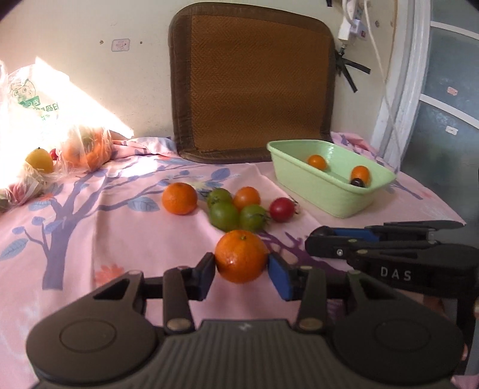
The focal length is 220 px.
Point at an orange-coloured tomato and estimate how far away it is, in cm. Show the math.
Position in the image: (320, 162)
Edges: (308, 157), (327, 165)
Span in the image = √((327 − 308)² + (165 − 157)²) = 21 px
Actual span ≈ 3.6 cm
Depth = focal length × actual span / span in the image = 220 × 3.6 / 21 = 37.7 cm
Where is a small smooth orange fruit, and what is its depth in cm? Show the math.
Position in the image: (180, 196)
Edges: (179, 182), (179, 214)
Span in the image = 214 − 182 = 32 px
Actual span ≈ 3.4 cm
Depth = focal length × actual span / span in the image = 220 × 3.4 / 32 = 23.4 cm
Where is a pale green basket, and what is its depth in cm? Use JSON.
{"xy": [328, 189], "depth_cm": 24.9}
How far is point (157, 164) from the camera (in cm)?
34.4
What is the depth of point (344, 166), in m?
0.376
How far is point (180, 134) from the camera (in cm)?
40.5
